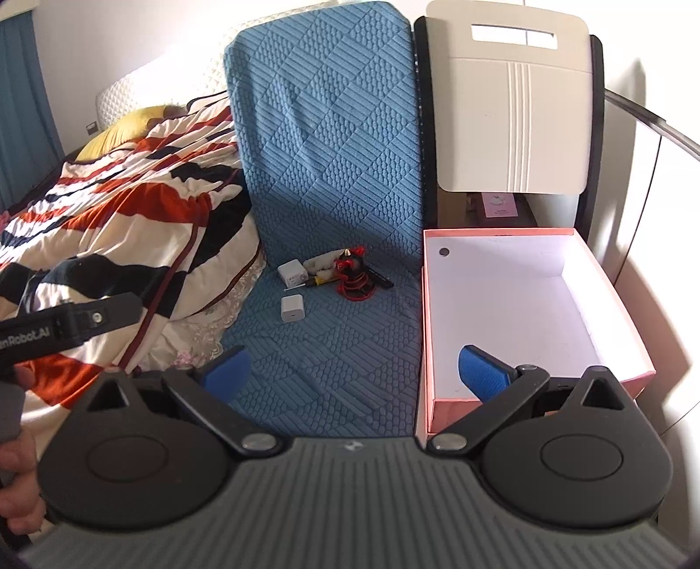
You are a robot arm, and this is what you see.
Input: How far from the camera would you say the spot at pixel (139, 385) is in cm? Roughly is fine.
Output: 7
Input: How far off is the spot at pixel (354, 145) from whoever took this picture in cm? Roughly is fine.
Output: 56
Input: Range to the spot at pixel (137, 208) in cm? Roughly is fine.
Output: 51
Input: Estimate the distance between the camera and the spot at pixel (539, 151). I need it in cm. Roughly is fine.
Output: 50
